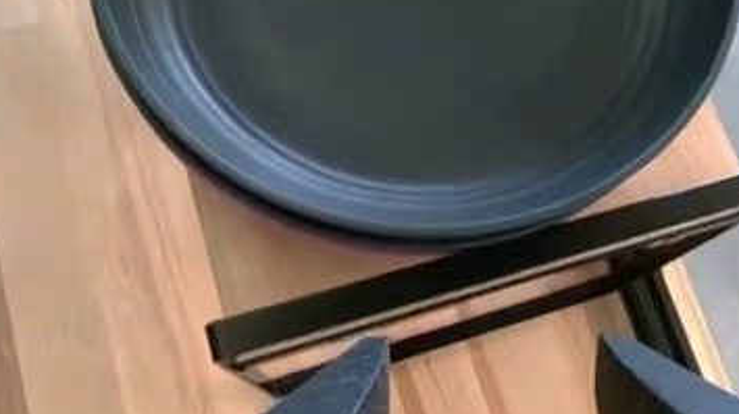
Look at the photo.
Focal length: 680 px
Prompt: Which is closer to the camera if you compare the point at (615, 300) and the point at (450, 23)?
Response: the point at (450, 23)

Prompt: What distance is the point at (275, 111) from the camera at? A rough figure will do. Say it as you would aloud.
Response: twenty centimetres

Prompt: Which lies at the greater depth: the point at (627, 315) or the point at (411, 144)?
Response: the point at (627, 315)

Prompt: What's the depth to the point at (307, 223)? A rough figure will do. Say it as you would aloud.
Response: eighteen centimetres

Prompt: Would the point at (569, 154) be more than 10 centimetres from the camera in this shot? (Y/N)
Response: Y

